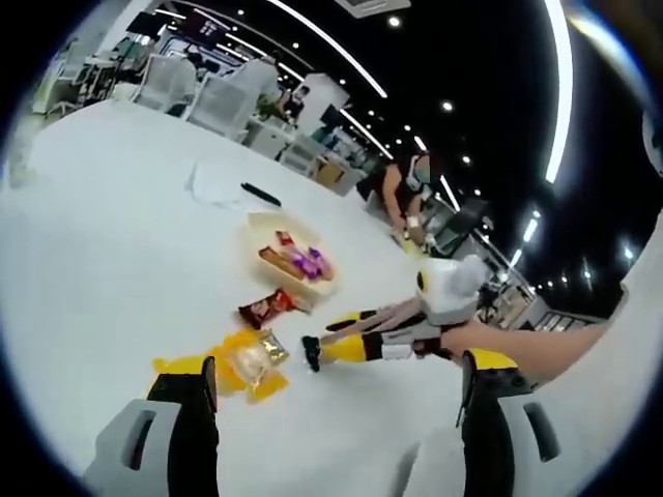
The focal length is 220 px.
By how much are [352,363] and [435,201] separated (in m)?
5.485

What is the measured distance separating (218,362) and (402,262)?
3.127 ft

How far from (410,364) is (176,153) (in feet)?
2.358

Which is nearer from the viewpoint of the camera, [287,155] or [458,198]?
[287,155]

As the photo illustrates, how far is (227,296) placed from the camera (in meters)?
0.242

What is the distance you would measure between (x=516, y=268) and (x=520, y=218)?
4.565 feet

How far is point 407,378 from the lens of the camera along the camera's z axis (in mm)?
336

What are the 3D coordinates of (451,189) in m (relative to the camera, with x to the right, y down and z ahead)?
(2.887, -1.592, 4.789)

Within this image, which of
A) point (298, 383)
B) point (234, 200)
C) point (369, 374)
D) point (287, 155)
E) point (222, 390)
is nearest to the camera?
point (222, 390)

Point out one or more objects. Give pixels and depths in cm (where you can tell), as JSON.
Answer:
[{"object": "white cable", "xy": [191, 186]}, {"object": "black pen", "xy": [261, 194], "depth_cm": 51.8}]

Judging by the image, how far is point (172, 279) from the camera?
0.652 feet

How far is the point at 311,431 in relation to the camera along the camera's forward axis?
16.8 centimetres

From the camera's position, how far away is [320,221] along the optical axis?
0.698m

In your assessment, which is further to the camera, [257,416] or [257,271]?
[257,271]

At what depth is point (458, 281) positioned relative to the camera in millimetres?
205

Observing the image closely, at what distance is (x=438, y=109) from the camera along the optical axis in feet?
10.472

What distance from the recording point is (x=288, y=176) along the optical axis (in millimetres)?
889

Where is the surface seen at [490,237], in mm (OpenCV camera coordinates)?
(4037, -421, 4690)
